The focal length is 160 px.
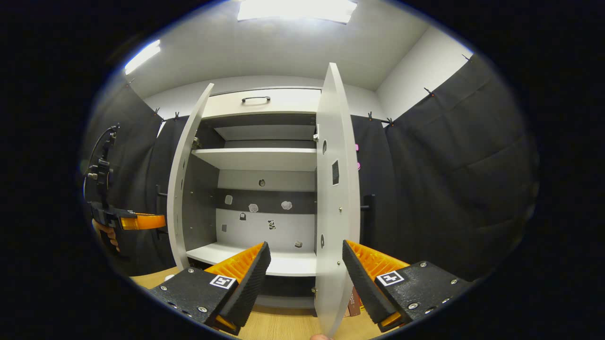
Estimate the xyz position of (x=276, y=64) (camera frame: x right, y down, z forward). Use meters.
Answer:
(-0.351, -1.610, 1.463)

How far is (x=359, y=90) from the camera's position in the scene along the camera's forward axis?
1837 millimetres

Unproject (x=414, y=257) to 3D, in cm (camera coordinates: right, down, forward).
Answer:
(69.2, 59.4, 60.7)

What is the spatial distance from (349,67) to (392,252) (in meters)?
2.402

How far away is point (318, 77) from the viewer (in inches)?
68.75

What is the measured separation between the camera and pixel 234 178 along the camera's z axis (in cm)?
63.5

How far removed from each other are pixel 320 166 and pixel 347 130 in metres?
0.173

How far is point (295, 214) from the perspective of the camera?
0.625 meters

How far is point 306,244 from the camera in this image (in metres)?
0.593

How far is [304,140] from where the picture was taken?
2.300 feet

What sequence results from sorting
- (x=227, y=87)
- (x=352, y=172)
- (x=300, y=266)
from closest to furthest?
(x=352, y=172) → (x=300, y=266) → (x=227, y=87)

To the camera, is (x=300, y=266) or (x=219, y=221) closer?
(x=300, y=266)

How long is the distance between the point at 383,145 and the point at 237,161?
0.933m

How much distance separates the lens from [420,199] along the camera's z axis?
72.9 centimetres

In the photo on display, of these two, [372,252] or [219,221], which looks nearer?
[372,252]

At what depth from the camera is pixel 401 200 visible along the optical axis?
842mm

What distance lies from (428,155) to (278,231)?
3.334 feet

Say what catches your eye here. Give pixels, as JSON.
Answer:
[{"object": "tabletop", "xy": [283, 326]}]
